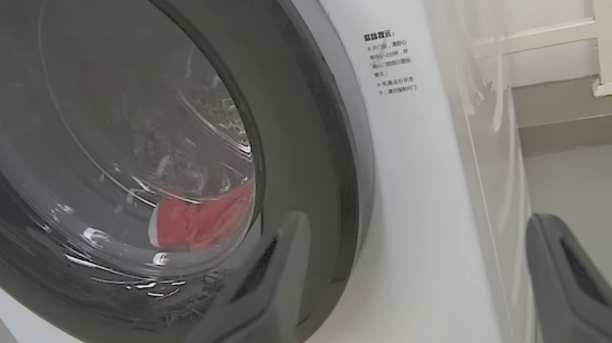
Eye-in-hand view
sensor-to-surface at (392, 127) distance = 41.7 centimetres.
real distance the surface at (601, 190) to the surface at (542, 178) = 14.1 centimetres.
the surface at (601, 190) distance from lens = 101.4 centimetres.
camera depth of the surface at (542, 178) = 113.1 centimetres.
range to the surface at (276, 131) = 41.3 centimetres.
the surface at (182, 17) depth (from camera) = 40.9 centimetres.
